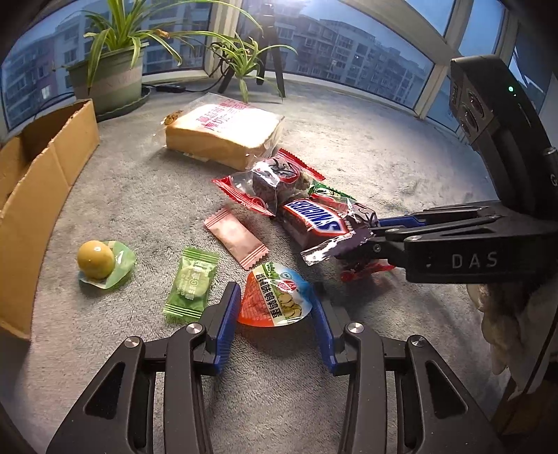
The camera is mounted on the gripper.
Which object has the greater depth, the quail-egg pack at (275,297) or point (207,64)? point (207,64)
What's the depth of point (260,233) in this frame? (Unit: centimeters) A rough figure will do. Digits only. 16
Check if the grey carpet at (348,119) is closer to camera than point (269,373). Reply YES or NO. NO
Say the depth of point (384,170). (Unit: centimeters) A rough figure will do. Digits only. 27
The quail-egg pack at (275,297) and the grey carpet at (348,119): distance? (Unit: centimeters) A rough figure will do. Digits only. 41
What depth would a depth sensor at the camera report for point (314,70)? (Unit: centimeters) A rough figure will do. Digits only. 50
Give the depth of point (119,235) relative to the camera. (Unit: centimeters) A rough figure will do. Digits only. 13
